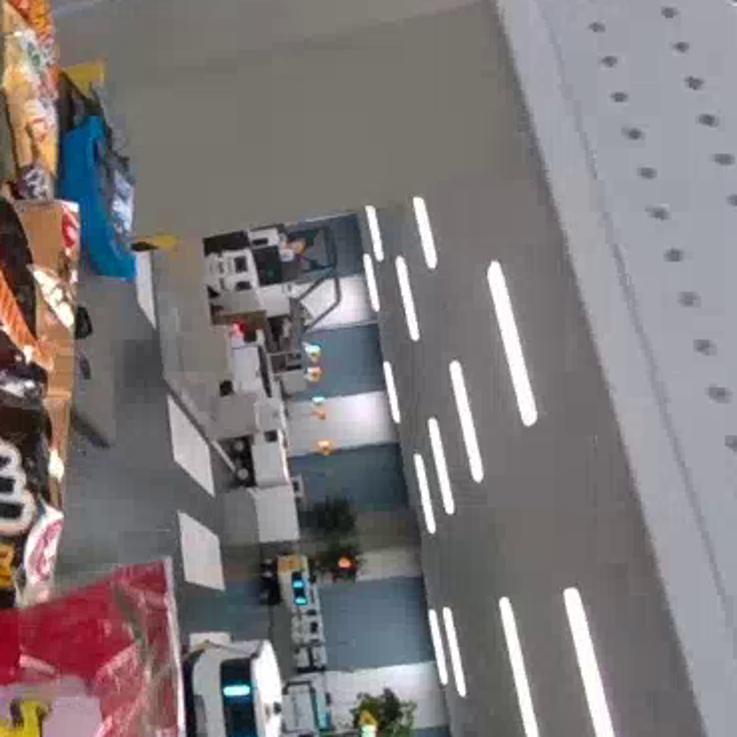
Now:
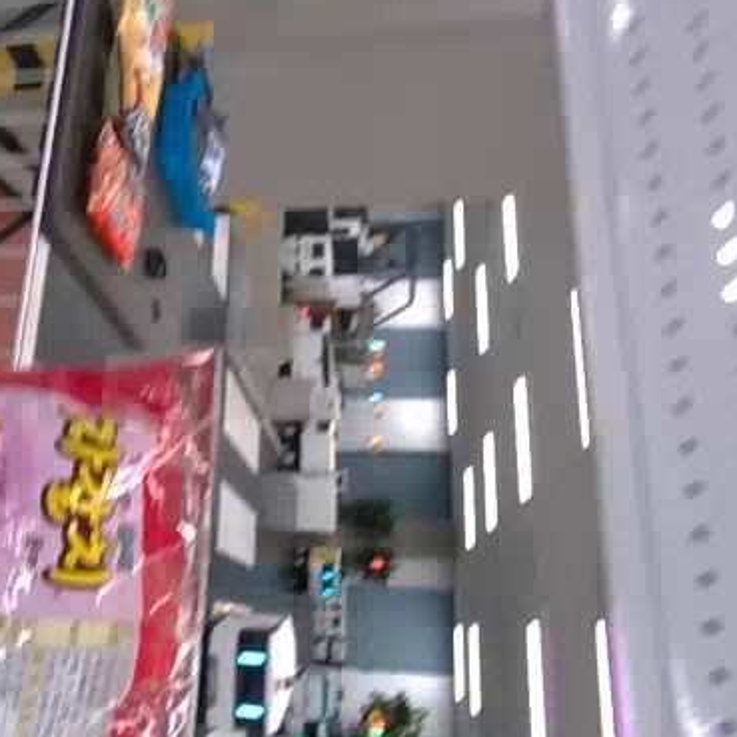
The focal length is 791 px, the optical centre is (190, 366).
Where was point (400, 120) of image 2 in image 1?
[306, 135]
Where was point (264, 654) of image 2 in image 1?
[248, 684]
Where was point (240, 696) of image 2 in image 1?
[231, 730]
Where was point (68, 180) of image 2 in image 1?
out of view
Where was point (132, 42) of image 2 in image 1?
[20, 96]
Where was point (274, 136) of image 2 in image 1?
[181, 167]
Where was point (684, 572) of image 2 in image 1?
out of view
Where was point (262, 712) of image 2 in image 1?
out of view
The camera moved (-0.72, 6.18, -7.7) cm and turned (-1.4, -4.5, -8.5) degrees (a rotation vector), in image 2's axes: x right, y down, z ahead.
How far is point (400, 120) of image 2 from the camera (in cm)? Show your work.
In image 1: (306, 135)
Lens distortion: small
With the camera's turn undone = (306, 135) rotated by (1.4, 4.5, 8.5) degrees = (407, 135)
Shift in y = 135 - 120 = 15 px
Pixels from centre = 135 - 366 = -231 px
Depth = (focal length * move down - pixels from centre * move ahead) / shift = (791 * 6.18 - (-231) * (-7.7)) / 15 = (4888.38 - 1778.7) / 15 = 3109.68 / 15 = 207.3 cm
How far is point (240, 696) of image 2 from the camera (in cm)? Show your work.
In image 1: (231, 730)
Lens distortion: small
With the camera's turn undone = (231, 730) rotated by (1.4, 4.5, 8.5) degrees = (240, 715)
Shift in y = 715 - 696 = 19 px
Pixels from centre = 715 - 366 = 349 px
Depth = (focal length * move down - pixels from centre * move ahead) / shift = (791 * 6.18 - 349 * (-7.7)) / 19 = (4888.38 - (-2687.3)) / 19 = 7575.68 / 19 = 398.7 cm
